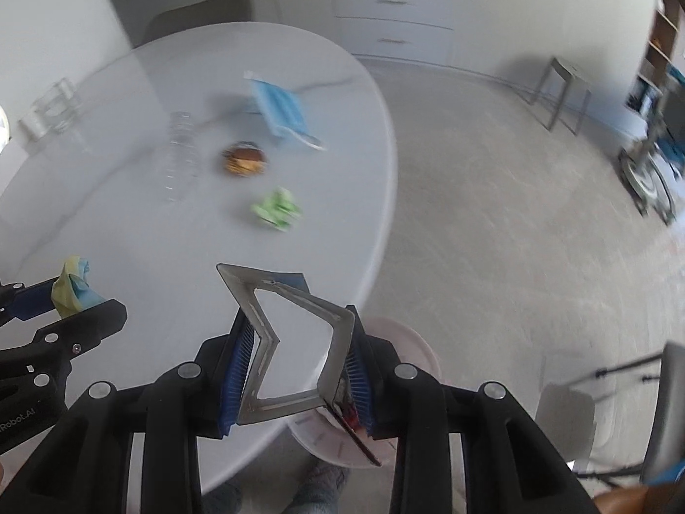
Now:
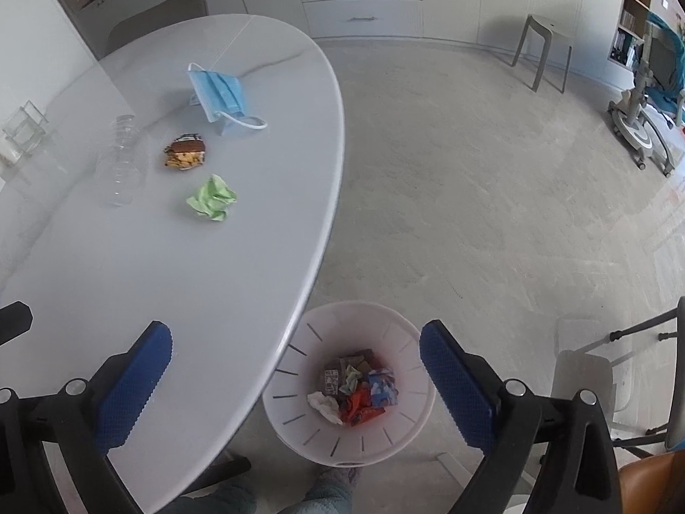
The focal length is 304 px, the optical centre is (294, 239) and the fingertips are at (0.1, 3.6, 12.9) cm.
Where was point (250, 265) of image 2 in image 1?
[312, 276]
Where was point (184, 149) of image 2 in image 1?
[245, 156]
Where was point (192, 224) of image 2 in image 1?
[254, 231]
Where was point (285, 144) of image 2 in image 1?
[342, 167]
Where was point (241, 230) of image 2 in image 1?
[304, 243]
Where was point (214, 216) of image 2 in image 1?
[278, 226]
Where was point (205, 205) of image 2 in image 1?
[270, 214]
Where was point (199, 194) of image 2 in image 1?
[265, 203]
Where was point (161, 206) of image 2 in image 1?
[218, 208]
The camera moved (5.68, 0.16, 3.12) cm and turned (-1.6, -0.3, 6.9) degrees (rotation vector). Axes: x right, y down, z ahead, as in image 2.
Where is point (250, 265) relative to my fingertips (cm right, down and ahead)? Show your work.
Match in image 1: (312, 276)
Lens distortion: small
Corrected for the turn = (312, 276) rotated by (1.6, 0.3, -6.9) degrees = (317, 265)
Shift in x = 317 − 250 = 67 px
Pixels from centre = 317 − 294 = 23 px
Depth = (focal length × move right − pixels from centre × move ahead) / shift = (304 × 5.68 − 23 × 3.12) / 67 = (1726.72 − 71.76) / 67 = 1654.96 / 67 = 24.7 cm
Right of the camera = (x − centre x) × depth / focal length = (250 − 294) × 24.7 / 304 = -3.6 cm
Down from the camera = (y − centre y) × depth / focal length = (265 − 239) × 24.7 / 304 = 2.1 cm
Offset = (right, down, depth) − fingertips = (-3.6, 2.1, 24.7) − (0.1, 3.6, 12.9) = (-3.7, -1.5, 11.8) cm
Between the fingers? no
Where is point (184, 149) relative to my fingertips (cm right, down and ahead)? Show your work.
Match in image 1: (245, 156)
Lens distortion: too large to triangulate
Estimated depth ≈ 31.6 cm
Right of the camera ≈ -12.5 cm
Down from the camera ≈ -10.2 cm
Offset = (right, down, depth) − fingertips = (-12.5, -10.2, 31.6) − (0.1, 3.6, 12.9) = (-12.6, -13.8, 18.7) cm
Between the fingers? no
